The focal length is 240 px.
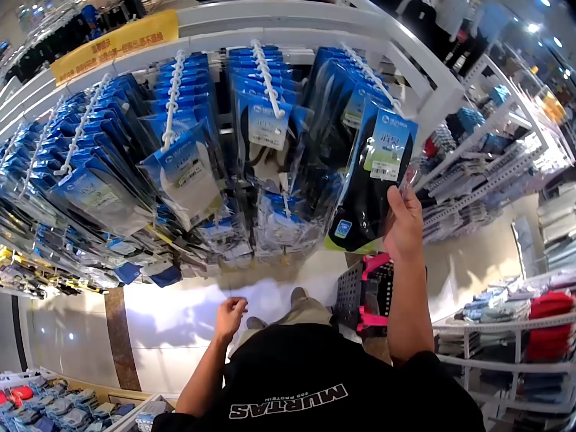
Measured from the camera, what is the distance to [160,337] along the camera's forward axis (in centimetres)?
133.4

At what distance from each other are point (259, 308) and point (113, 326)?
4.130 ft

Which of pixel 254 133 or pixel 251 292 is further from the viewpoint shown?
pixel 251 292

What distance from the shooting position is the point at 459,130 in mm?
1007

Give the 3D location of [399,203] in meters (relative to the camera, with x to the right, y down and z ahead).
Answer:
(0.164, -0.020, 0.316)

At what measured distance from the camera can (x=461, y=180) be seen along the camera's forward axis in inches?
44.12

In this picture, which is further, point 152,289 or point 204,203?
point 152,289

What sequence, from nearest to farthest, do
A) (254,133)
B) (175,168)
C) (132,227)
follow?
(175,168), (254,133), (132,227)

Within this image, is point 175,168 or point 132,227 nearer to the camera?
point 175,168

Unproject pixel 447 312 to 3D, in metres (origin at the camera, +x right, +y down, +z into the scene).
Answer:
(1.579, 0.921, 1.757)

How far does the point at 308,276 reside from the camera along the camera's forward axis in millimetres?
1663

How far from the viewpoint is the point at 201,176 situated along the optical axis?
1.128ft

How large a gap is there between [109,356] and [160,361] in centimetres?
56.1

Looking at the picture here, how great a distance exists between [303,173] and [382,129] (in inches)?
11.77

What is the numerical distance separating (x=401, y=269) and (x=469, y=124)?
1.148 meters

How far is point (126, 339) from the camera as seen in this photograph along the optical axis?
1.317 meters

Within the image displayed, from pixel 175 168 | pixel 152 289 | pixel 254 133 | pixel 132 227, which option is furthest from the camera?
pixel 152 289

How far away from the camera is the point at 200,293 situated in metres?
1.465

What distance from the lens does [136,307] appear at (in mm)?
1429

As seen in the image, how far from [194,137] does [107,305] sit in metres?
1.956

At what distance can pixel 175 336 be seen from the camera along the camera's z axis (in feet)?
4.421

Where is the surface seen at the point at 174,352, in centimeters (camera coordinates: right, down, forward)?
(-79.9, 95.6, 130.3)

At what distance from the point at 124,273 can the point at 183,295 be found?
0.784 meters
